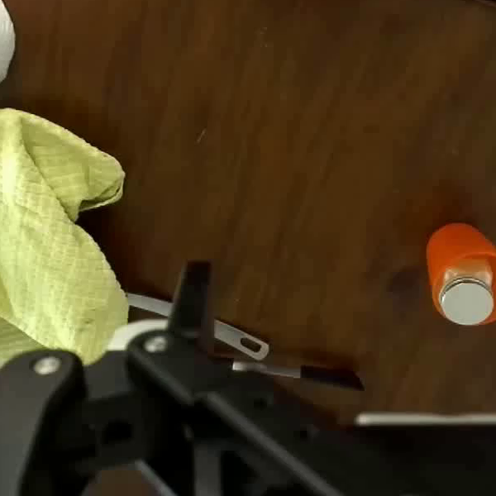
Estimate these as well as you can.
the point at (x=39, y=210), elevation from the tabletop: 2.9 inches.
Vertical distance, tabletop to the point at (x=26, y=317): 2.5 inches.
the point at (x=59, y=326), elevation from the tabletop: 3.1 inches.
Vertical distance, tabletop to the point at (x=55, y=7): 0.0 inches.
